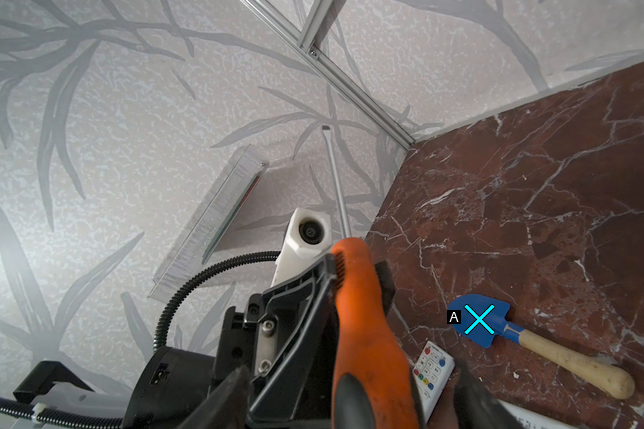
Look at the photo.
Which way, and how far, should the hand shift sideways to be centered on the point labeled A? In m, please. Looks like 0.178 m right.
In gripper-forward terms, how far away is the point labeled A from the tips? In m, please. Roughly 0.206 m ahead of the tips.
